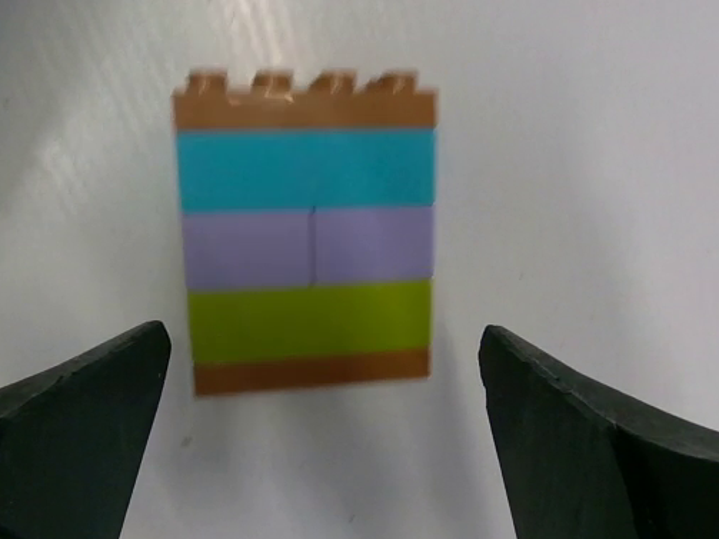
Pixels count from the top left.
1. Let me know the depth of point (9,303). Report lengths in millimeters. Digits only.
155
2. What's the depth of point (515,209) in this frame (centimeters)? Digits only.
17.8
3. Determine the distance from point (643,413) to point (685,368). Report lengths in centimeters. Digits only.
13.6
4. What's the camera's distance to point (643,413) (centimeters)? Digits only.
8.9
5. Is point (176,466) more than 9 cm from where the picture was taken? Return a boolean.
true
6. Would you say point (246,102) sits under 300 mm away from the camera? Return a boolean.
true
